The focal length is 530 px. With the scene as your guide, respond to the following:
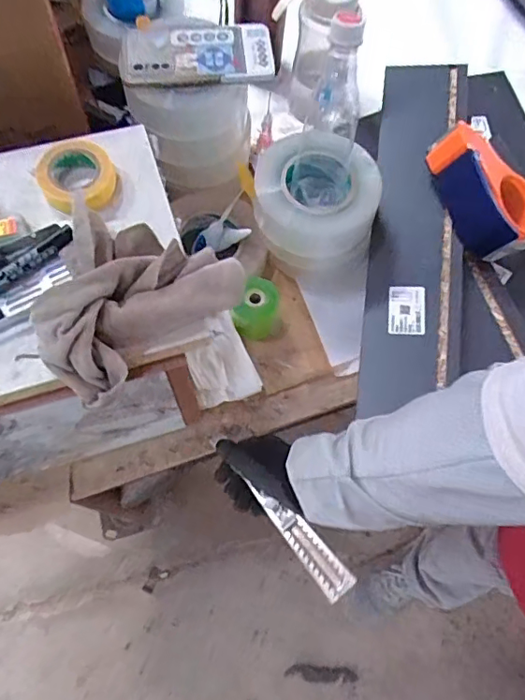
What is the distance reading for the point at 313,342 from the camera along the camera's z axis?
26.09 inches

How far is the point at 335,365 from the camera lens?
0.649m

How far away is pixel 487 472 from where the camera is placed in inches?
12.94

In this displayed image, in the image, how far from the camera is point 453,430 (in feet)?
1.133

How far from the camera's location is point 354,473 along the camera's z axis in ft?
1.345

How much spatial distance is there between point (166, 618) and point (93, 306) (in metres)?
0.879

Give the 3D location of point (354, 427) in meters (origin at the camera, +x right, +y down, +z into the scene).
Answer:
(0.077, 0.065, 0.438)

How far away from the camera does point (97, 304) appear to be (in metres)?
0.379

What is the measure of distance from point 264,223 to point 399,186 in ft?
0.608

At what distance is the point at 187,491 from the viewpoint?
1093mm

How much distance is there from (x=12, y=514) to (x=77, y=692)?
0.623 m

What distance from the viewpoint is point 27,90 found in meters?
0.547

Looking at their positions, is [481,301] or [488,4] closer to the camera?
[481,301]

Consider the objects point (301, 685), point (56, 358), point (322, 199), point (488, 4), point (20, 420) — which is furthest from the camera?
point (301, 685)

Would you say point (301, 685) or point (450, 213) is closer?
point (450, 213)

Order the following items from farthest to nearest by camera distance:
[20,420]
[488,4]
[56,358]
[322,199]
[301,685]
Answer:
[301,685] → [488,4] → [322,199] → [20,420] → [56,358]

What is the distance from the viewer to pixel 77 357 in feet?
1.230

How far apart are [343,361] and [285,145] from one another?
0.879ft

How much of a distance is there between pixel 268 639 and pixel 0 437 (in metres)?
0.818

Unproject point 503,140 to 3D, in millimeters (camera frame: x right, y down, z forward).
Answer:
(349, -304, 758)

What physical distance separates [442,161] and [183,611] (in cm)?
94.1

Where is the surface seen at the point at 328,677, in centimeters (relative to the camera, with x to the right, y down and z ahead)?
(12.9, 63.3, 101.5)
